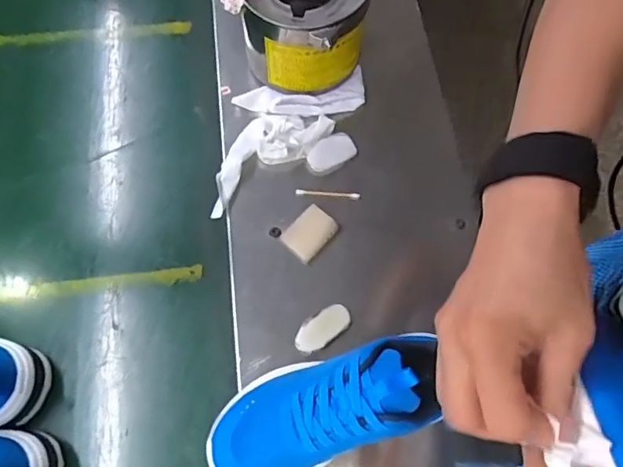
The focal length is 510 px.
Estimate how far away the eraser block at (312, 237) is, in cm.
54.5
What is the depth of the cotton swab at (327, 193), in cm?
56.6
